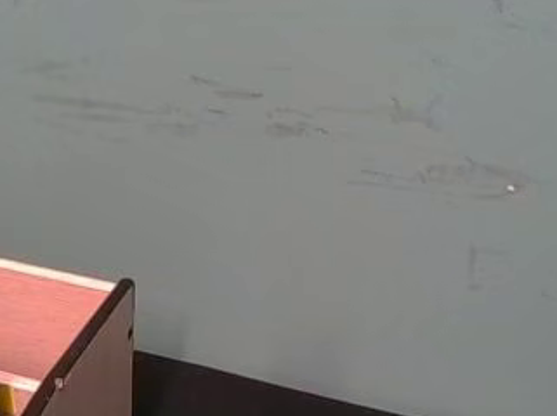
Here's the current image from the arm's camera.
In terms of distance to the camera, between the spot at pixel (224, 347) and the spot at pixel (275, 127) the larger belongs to the spot at pixel (224, 347).
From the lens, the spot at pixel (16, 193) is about 42.7 cm away.
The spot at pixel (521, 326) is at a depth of 39.5 cm.
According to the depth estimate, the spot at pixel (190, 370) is 43.3 cm from the camera.
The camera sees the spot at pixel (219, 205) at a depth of 40.2 cm.
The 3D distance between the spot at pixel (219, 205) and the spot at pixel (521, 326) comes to 18.6 cm.
